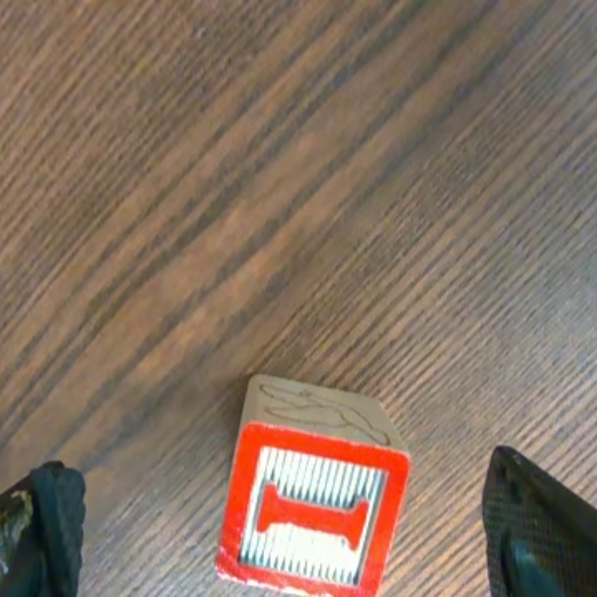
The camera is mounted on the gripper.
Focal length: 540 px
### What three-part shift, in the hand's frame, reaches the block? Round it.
right by 1 centimetre, up by 0 centimetres, back by 0 centimetres

